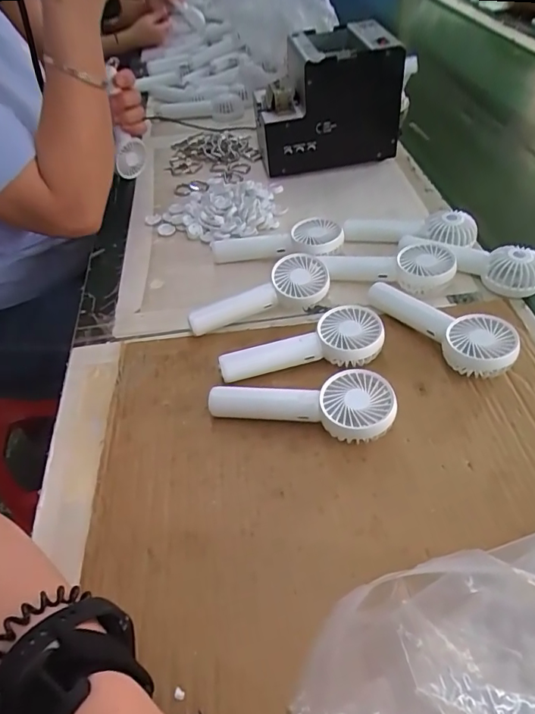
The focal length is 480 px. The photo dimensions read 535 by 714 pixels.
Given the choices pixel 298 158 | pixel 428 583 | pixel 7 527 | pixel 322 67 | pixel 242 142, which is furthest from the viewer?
pixel 242 142

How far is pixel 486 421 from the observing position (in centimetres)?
38.0

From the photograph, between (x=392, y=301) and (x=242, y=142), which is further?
(x=242, y=142)

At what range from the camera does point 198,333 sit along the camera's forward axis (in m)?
0.470

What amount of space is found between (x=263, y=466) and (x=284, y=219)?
35.5 centimetres

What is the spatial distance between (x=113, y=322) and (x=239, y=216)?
20.4cm

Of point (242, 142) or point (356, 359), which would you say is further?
point (242, 142)

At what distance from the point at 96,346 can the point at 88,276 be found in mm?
121

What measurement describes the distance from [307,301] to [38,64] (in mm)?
391

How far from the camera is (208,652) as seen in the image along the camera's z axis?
0.938 ft

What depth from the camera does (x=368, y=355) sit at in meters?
0.409

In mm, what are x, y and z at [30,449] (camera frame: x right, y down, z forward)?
(-614, 241, 1254)

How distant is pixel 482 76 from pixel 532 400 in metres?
1.370

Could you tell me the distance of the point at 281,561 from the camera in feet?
1.045

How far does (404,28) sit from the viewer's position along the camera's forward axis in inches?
63.13

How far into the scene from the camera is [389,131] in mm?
651

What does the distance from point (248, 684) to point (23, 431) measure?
113.2cm

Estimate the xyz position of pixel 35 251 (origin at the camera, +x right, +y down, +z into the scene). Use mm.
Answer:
(-317, -144, 659)

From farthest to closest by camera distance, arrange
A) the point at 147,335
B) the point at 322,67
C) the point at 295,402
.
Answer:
1. the point at 322,67
2. the point at 147,335
3. the point at 295,402

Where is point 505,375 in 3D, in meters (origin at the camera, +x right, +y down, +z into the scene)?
(0.198, 0.015, 0.403)

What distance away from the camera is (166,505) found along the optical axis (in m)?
0.346

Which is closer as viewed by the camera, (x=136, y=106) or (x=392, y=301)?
(x=392, y=301)

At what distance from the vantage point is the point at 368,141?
0.657 m
